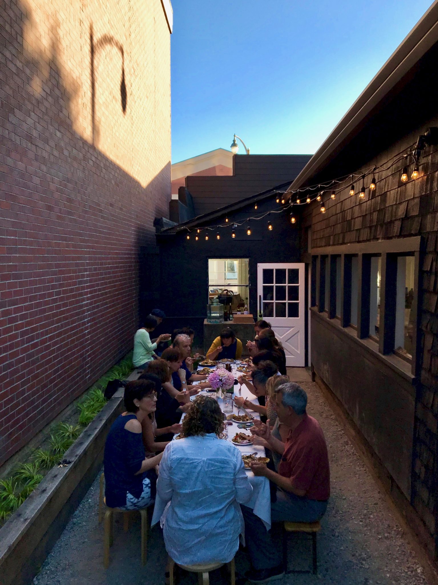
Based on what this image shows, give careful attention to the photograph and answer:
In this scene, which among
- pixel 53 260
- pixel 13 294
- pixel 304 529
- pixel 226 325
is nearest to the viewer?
pixel 304 529

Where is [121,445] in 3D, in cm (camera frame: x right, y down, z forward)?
(-76, 119, 334)

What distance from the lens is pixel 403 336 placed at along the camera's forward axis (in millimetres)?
4469

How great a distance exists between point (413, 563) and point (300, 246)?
7.54 metres

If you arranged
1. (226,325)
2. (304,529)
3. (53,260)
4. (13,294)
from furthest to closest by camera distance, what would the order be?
(226,325)
(53,260)
(13,294)
(304,529)

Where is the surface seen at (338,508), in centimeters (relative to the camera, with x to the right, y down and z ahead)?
(119, 214, 424)

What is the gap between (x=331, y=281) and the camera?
734cm

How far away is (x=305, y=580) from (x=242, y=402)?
164cm

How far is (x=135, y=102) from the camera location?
9.36 meters

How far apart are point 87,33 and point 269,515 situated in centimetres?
652

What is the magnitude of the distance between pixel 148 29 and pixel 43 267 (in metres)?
8.70

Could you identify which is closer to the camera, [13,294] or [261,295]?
[13,294]

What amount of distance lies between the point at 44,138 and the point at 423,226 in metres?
3.94

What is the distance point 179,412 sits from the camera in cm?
468

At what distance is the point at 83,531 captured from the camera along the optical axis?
3.90 metres

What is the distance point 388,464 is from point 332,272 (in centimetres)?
377

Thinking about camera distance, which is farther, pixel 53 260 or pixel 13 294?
pixel 53 260

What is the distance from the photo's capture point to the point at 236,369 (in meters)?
6.05

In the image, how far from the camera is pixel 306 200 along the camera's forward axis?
891cm

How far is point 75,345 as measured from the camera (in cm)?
568

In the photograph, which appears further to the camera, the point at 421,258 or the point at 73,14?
the point at 73,14

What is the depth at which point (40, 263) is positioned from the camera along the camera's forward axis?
4566 millimetres

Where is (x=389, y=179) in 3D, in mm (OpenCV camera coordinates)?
(1790, -1181, 4492)
